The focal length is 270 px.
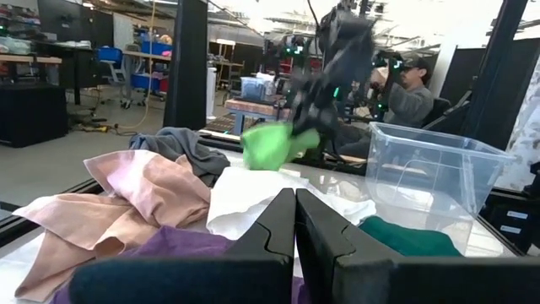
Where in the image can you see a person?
(405, 89)

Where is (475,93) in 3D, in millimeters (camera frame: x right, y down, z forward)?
(484, -146, 643)

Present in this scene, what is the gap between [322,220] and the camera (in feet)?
0.248

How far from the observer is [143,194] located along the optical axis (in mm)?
364

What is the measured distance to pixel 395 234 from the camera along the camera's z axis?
15.50 inches

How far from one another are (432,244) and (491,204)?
42.6cm

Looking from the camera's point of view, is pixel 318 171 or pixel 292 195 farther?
pixel 318 171

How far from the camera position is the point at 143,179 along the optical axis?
0.379 m

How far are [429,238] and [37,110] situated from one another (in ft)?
12.650

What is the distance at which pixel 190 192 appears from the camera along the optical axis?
1.353 ft

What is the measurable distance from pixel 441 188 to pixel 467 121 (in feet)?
0.784

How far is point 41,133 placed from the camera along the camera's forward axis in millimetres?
3043

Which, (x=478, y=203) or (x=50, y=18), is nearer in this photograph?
(x=478, y=203)

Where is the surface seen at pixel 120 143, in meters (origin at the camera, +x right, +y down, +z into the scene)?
(-1.860, -0.140, 3.335)

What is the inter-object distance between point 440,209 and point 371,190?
0.136m

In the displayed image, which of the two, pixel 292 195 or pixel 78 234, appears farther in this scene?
pixel 78 234

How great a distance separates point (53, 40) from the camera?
3572mm

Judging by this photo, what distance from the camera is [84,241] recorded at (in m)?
0.310
